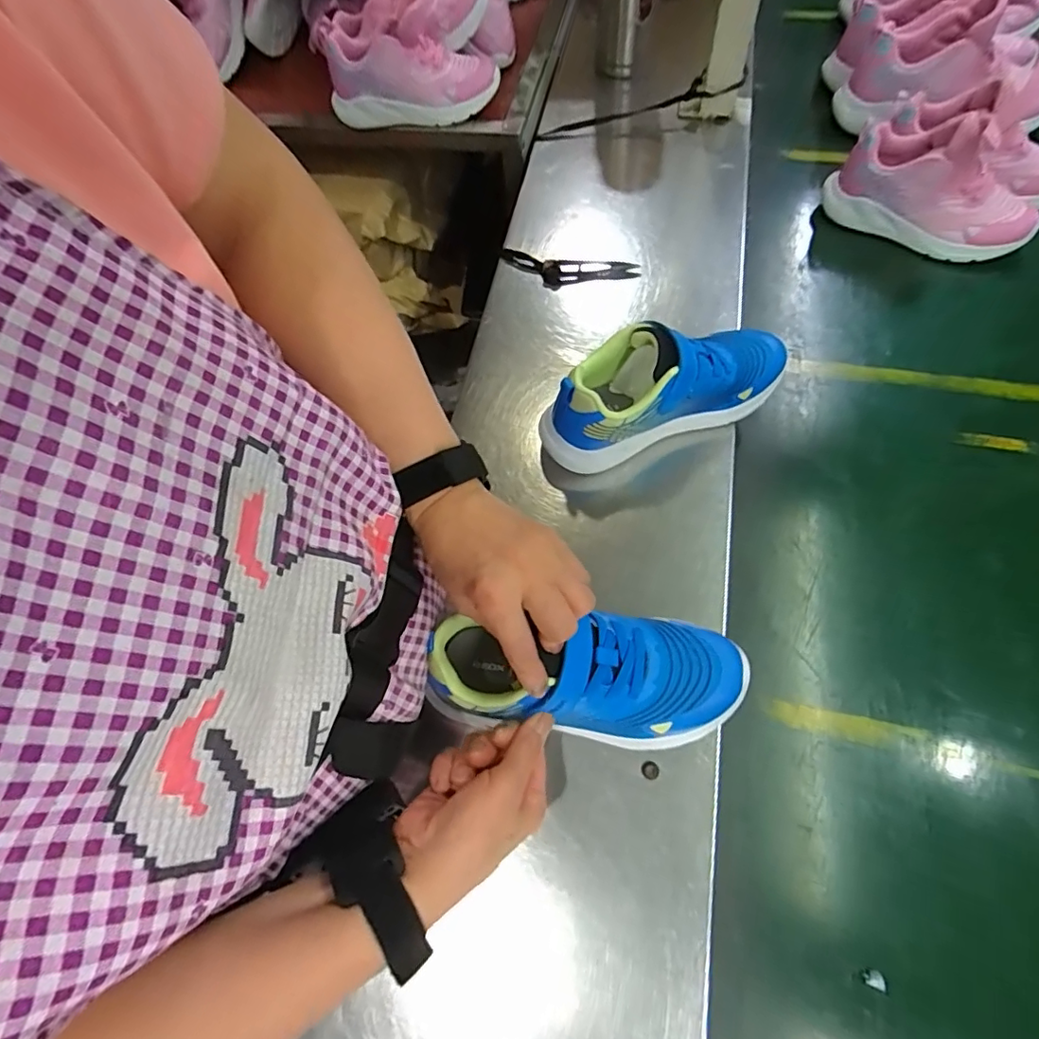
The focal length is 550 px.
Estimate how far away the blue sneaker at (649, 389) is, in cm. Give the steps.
Opposite edges: (539, 434), (783, 342)
True span across the view ≈ 22.7 cm
Span in the image = sqrt((783 - 539)^2 + (434 - 342)^2) = 261 px
Depth = focal length * true span / span in the image = 550 * 22.7 / 261 = 47.8 cm
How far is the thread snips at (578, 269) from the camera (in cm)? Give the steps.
Opposite edges: (500, 257), (640, 273)
True span across the view ≈ 15.7 cm
Span in the image = sqrt((640 - 500)^2 + (273 - 257)^2) = 141 px
Depth = focal length * true span / span in the image = 550 * 15.7 / 141 = 61.2 cm
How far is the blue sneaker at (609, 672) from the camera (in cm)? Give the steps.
Opposite edges: (428, 660), (746, 695)
True span across the view ≈ 21.7 cm
Span in the image = sqrt((746 - 428)^2 + (695 - 660)^2) = 320 px
Depth = focal length * true span / span in the image = 550 * 21.7 / 320 = 37.3 cm
